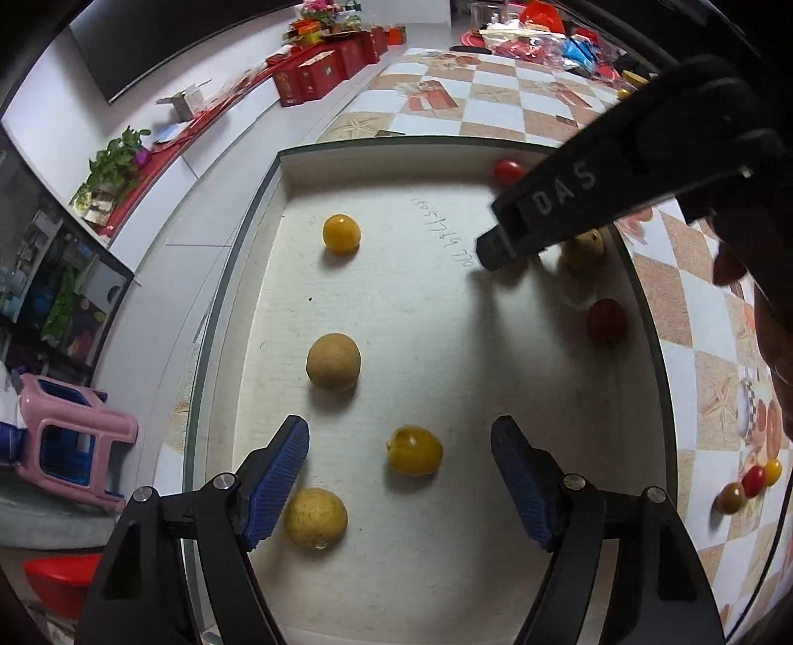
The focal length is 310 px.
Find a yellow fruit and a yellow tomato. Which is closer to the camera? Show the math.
Yellow fruit: pixel (414, 450), depth: about 11.0 cm
Yellow tomato: pixel (341, 233), depth: about 15.5 cm
Depths: 11.0 < 15.5
Answer: yellow fruit
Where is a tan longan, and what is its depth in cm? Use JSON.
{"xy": [315, 517], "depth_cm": 9.7}
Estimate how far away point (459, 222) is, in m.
0.172
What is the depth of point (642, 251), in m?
0.162
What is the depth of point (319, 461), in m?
0.126
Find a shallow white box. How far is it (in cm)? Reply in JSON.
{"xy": [446, 164], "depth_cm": 18.4}
